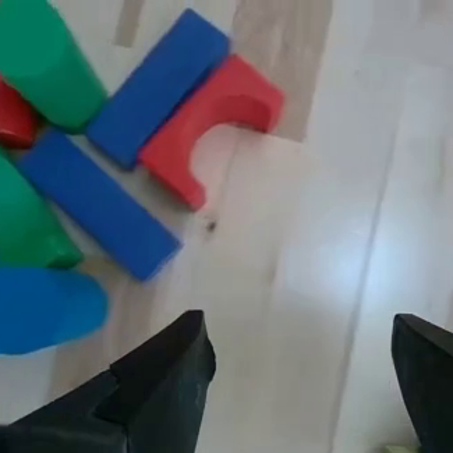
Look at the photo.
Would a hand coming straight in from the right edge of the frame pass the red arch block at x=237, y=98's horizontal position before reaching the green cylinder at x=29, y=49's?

yes

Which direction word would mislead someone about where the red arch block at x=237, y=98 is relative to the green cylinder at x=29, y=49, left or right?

left

